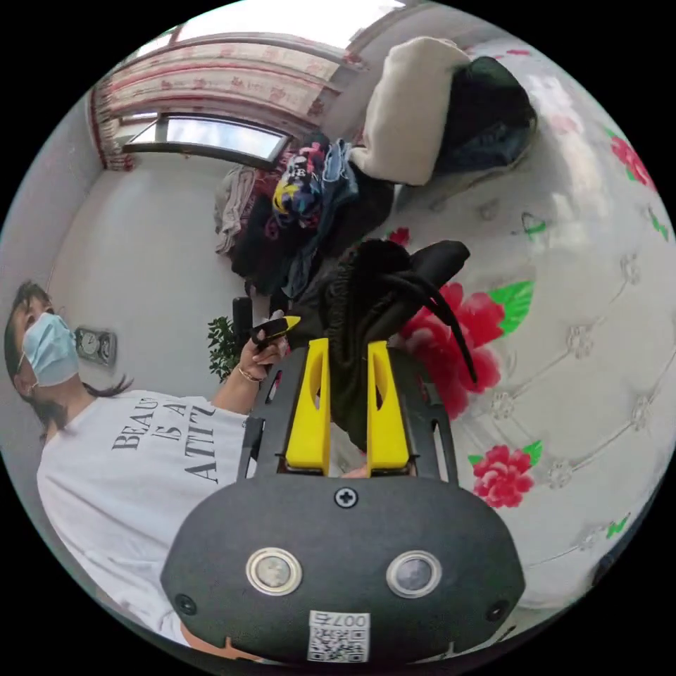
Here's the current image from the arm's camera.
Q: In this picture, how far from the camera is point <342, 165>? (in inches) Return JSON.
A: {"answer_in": 13.8}
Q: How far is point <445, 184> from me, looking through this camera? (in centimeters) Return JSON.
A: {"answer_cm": 26.4}
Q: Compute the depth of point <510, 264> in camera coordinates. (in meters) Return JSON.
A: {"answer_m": 0.171}
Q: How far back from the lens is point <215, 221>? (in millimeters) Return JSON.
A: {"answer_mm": 1192}
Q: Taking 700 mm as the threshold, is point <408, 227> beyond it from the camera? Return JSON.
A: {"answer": false}
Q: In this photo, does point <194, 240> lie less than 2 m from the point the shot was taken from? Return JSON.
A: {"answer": true}
